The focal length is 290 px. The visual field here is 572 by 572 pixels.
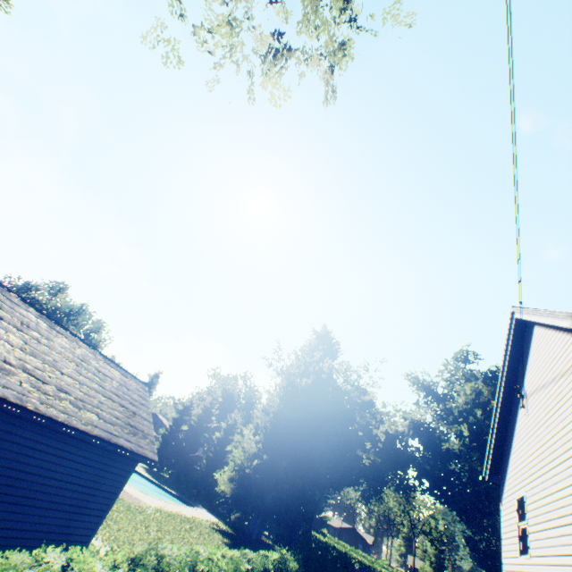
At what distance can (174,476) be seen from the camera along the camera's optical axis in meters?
43.5

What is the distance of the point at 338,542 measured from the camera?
2960 inches

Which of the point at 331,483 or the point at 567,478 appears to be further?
the point at 331,483

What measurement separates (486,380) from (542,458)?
40629 millimetres

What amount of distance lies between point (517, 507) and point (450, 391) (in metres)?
41.8

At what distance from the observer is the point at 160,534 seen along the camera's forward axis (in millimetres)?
16203

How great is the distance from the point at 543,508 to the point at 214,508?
41.7 m

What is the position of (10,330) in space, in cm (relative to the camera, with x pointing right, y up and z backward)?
(-761, -122, -789)

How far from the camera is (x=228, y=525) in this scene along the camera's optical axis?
97.8 feet

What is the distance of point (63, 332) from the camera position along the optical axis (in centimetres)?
989

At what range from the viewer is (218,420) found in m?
67.4

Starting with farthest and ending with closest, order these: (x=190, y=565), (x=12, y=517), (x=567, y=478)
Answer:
(x=190, y=565) > (x=12, y=517) > (x=567, y=478)

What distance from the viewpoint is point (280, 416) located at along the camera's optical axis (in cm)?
3181

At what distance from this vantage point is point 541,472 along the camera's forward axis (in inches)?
296

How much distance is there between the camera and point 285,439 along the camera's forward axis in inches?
1277

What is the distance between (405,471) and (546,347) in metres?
49.8

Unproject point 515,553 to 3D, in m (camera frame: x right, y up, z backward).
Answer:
(6.91, -8.07, -8.62)

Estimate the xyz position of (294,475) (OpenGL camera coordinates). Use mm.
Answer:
(884, -19684, -29781)

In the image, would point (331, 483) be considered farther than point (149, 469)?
Yes

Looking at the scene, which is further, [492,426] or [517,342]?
[492,426]

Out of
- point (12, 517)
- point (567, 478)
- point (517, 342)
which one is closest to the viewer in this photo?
point (567, 478)

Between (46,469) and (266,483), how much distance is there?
82.8 ft

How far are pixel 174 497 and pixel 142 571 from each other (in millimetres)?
32599
